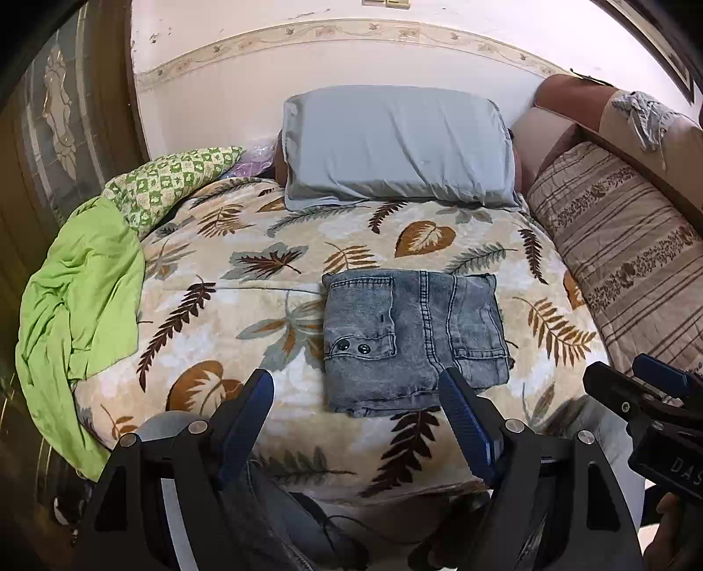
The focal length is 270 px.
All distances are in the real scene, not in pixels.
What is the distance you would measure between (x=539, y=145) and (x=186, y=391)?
1.205 m

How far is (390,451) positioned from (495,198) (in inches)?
30.60

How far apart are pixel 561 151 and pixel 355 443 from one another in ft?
3.252

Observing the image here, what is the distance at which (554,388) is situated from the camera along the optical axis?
0.384m

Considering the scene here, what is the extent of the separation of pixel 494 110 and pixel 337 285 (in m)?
0.896

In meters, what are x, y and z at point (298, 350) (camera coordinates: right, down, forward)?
(-0.093, 0.085, 0.432)

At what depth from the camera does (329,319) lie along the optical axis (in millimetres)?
417

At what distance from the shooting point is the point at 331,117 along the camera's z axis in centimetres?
66.0

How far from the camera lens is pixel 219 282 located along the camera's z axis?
519mm

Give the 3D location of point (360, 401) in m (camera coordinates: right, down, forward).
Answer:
(0.007, 0.142, 0.357)

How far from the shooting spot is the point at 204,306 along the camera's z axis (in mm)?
477

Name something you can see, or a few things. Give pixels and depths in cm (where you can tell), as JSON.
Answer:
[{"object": "grey-blue pillow", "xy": [396, 145], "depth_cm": 67.3}, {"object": "leaf-patterned blanket", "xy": [246, 308], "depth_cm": 48.0}, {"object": "striped bolster", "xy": [624, 246]}, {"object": "grey-blue denim pants", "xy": [413, 338], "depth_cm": 39.7}, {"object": "green cloth", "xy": [84, 299]}]

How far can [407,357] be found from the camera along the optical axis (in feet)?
1.250

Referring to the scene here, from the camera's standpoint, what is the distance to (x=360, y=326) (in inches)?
15.90

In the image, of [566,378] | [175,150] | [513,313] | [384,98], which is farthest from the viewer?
[175,150]

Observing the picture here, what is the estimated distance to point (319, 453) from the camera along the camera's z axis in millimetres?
333

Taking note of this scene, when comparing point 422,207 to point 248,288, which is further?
point 422,207

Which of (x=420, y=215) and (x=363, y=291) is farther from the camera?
(x=420, y=215)
